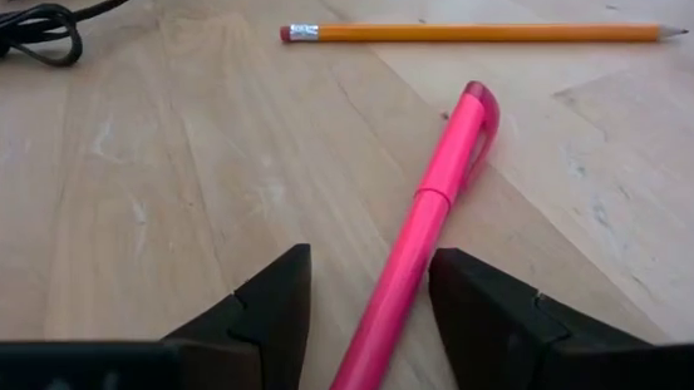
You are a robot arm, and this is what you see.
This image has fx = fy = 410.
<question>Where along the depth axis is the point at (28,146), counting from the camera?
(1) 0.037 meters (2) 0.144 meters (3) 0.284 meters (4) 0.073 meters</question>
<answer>2</answer>
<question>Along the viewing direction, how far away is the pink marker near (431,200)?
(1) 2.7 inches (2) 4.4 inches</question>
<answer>2</answer>
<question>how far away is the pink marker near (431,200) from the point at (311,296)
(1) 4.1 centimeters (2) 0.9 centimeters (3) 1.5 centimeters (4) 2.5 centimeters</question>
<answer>1</answer>
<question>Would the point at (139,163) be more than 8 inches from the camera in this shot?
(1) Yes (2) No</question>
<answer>2</answer>
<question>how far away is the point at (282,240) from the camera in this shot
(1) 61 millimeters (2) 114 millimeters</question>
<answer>2</answer>
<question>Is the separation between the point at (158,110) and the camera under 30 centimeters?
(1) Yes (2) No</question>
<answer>1</answer>
